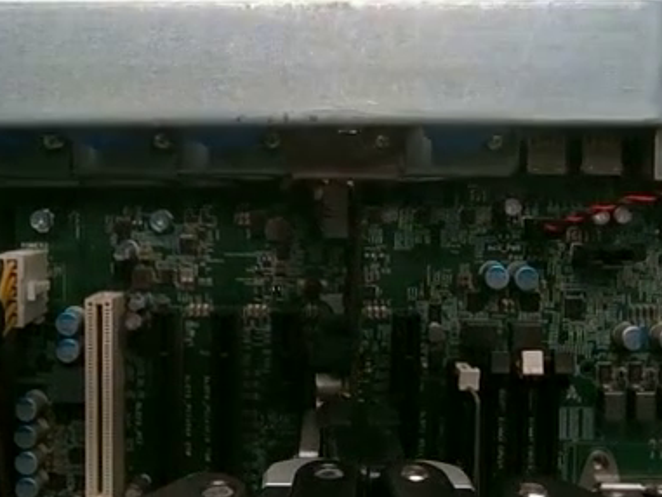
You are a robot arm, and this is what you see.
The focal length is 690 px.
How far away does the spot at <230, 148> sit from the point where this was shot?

125 mm

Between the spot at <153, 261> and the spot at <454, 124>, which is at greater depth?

the spot at <153, 261>

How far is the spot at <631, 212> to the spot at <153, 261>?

164 mm

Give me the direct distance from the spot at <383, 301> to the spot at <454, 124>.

155 mm

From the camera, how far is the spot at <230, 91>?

83 mm

